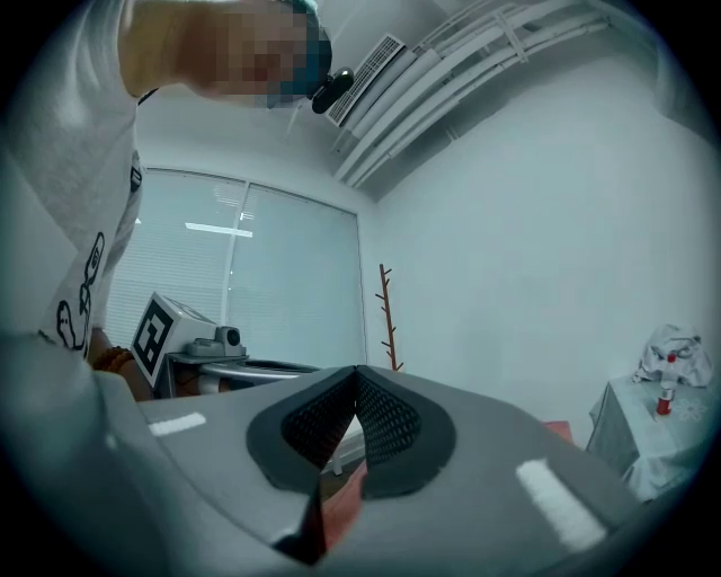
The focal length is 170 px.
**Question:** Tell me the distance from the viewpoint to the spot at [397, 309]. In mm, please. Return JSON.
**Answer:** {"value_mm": 1479}

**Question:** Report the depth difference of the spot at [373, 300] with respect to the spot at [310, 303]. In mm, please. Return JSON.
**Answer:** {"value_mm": 319}

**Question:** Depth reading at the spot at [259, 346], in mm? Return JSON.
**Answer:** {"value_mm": 942}

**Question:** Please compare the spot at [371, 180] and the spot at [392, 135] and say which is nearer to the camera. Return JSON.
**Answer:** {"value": "spot at [392, 135]"}

